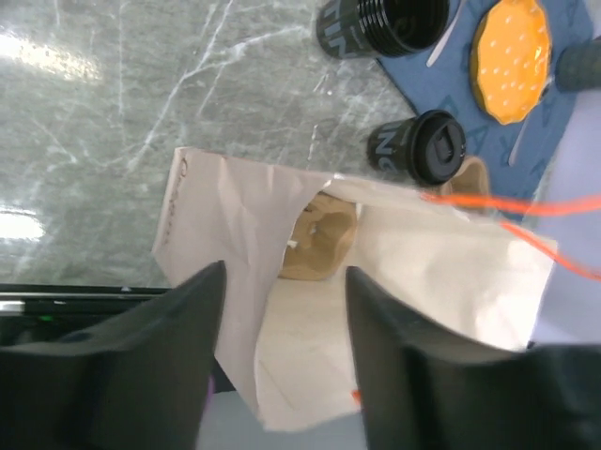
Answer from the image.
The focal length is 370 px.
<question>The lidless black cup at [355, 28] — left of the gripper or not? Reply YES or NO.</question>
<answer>NO.</answer>
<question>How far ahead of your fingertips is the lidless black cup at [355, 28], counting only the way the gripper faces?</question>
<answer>295 mm.</answer>
